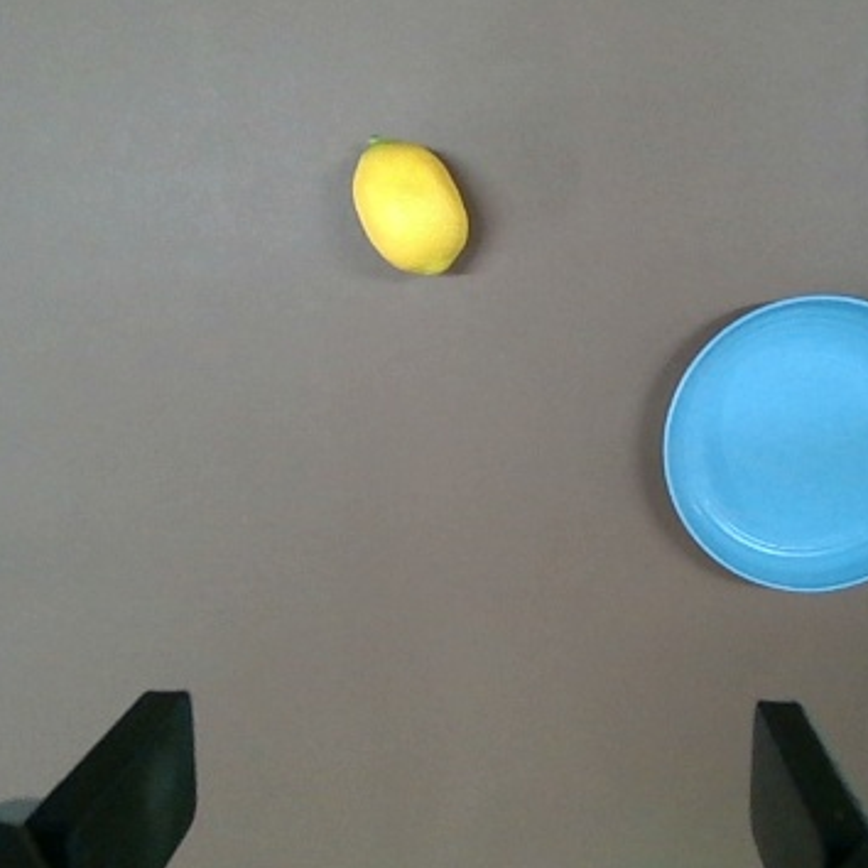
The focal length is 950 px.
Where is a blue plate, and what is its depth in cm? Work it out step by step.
Position in the image: (817, 425)
Edge pixels: (816, 297), (816, 589)
Apparent size = 589 - 297 = 292 px
Actual size ~ 19.7 cm
Depth = focal length * actual size / apparent size = 950 * 19.7 / 292 = 64.1 cm
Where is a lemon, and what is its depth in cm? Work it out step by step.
Position in the image: (410, 207)
Edge pixels: (375, 138), (441, 270)
Apparent size = sqrt((441 - 375)**2 + (270 - 138)**2) = 148 px
Actual size ~ 8.9 cm
Depth = focal length * actual size / apparent size = 950 * 8.9 / 148 = 57.1 cm
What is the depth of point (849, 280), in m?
0.626
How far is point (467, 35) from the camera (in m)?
0.606
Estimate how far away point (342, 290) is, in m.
0.633
